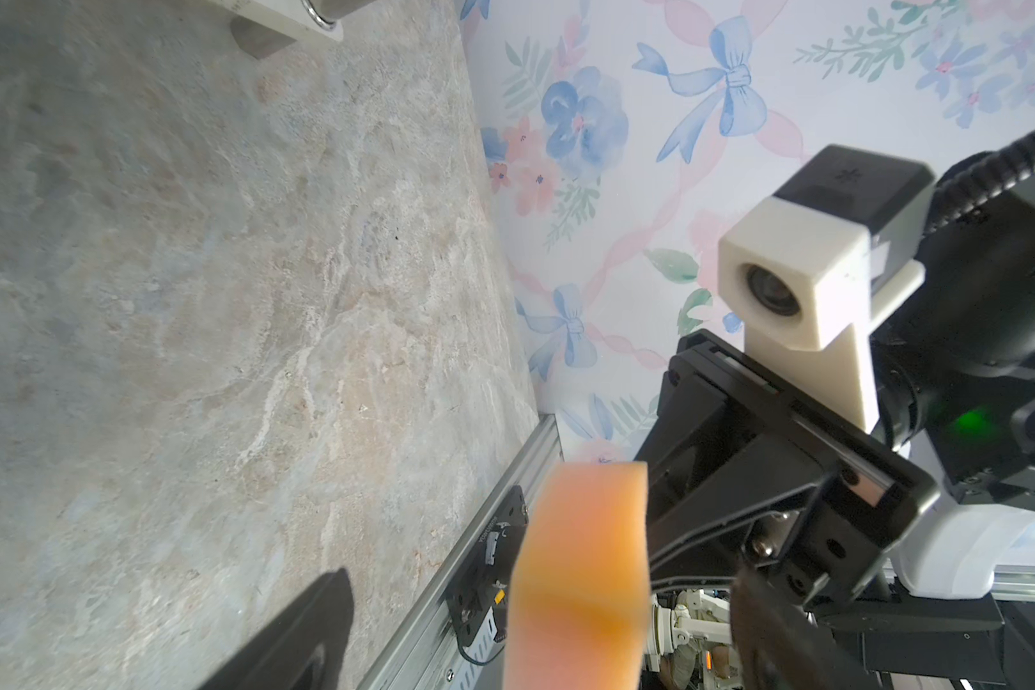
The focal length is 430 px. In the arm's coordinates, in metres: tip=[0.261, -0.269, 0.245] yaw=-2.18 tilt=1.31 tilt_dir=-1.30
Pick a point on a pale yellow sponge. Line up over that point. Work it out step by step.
Pale yellow sponge: at (577, 615)
Where the gripper would land: (536, 596)
Gap right in the picture ≈ 0.001 m
Gap up in the picture ≈ -0.003 m
Picture right, in the arm's axes = (cos(yaw), sin(yaw)) = (cos(-2.18), sin(-2.18)) = (-0.572, -0.820)
Picture up, in the arm's axes = (-sin(yaw), cos(yaw)) = (0.820, -0.572)
Move = gap right × picture right + gap up × picture up = 0.001 × (-0.572, -0.820) + (-0.003) × (0.820, -0.572) = (-0.003, 0.001) m
Target = tip + move = (0.261, -0.269) + (-0.003, 0.001) = (0.258, -0.268) m
Length of the move = √((-0.003)² + 0.001²) = 0.003 m
Lined up to begin with (within 0.02 m)? 0.003 < 0.02, so yes
